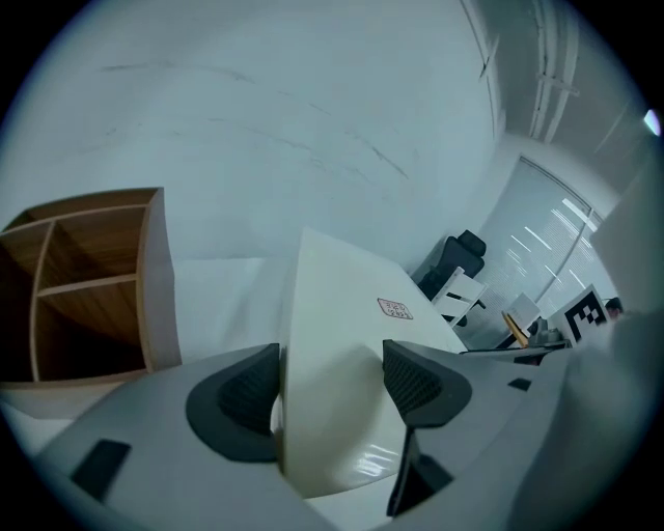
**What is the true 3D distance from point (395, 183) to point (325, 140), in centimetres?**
39 cm

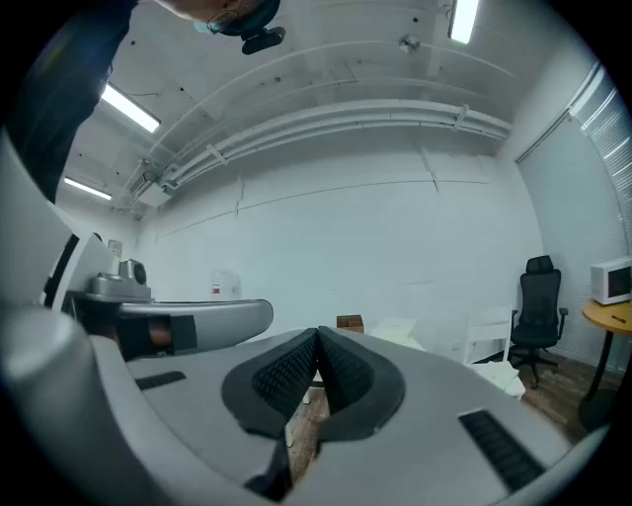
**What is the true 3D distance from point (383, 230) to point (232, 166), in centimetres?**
245 cm

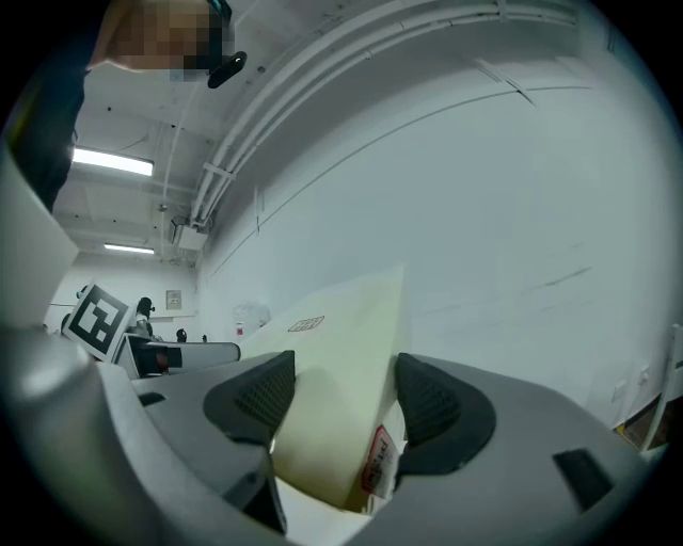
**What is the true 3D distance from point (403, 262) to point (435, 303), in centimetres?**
24 cm

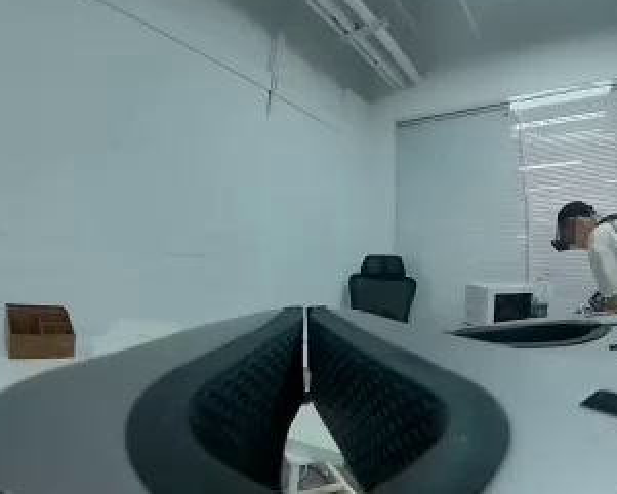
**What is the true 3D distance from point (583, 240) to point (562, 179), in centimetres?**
93 cm

